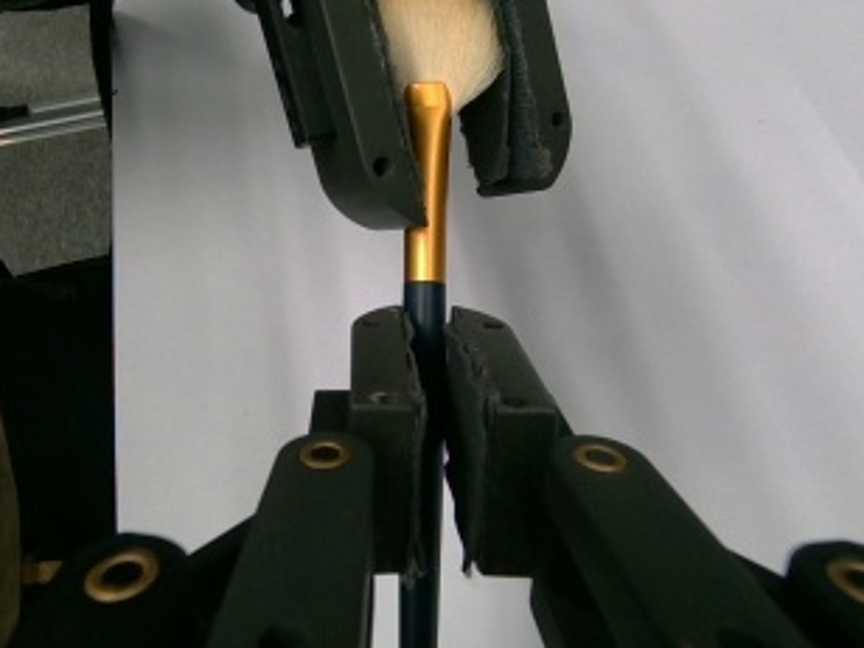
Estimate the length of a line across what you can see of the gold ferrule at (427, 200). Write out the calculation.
Physical span ~ 2.8 cm
Edges: (427, 82), (427, 279)
Apparent span = 279 - 82 = 197 px
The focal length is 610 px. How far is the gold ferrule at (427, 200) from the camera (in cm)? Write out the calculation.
Depth = focal length * physical span / apparent span = 610 * 2.8 / 197 = 8.7 cm
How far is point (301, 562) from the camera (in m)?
0.053
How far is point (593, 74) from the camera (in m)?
0.263
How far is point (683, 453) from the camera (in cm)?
19.0
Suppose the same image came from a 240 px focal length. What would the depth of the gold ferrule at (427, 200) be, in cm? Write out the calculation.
Depth = focal length * physical span / apparent span = 240 * 2.8 / 197 = 3.4 cm
